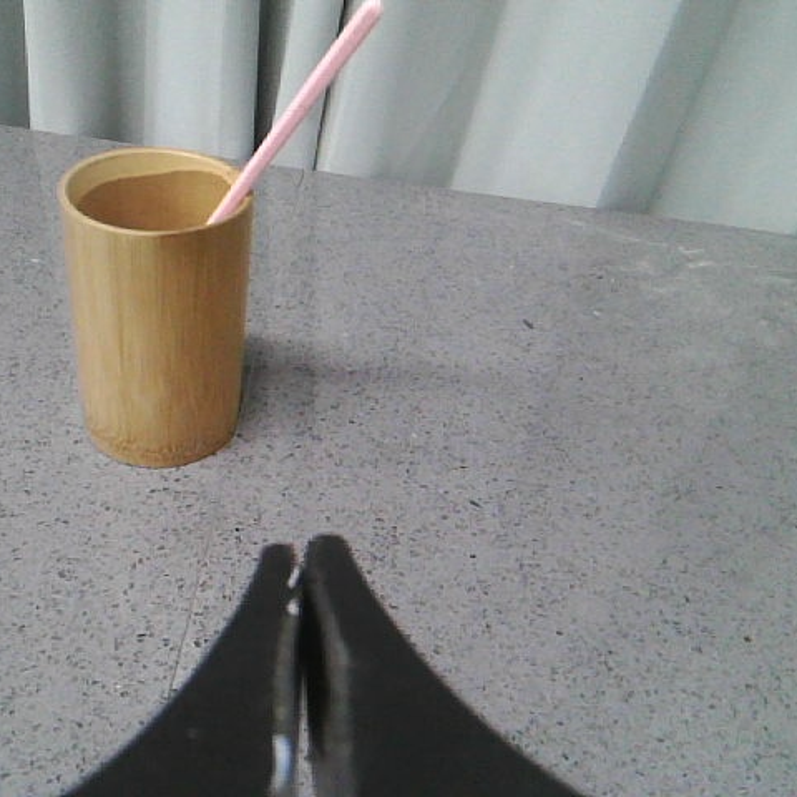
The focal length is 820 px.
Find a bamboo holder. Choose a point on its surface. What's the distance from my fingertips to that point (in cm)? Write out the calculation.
Where the fingertips would meet: pixel (319, 603), depth ≈ 11.7 cm
Bamboo holder: pixel (158, 278), depth ≈ 32.7 cm
Ahead = object depth − fingertip depth = 32.7 − 11.7 = 21.0 cm
Right of the fingertips ≈ -5.9 cm
Down from the fingertips ≈ -7.2 cm
Straight-line distance = √(ahead² + right² + down²) = √(21.0² + (-5.9)² + (-7.2)²) = 23.0 cm
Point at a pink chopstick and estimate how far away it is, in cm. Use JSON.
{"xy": [316, 90], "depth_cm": 30.9}
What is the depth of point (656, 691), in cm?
32.5
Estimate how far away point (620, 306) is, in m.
0.562
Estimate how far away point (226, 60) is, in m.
0.649
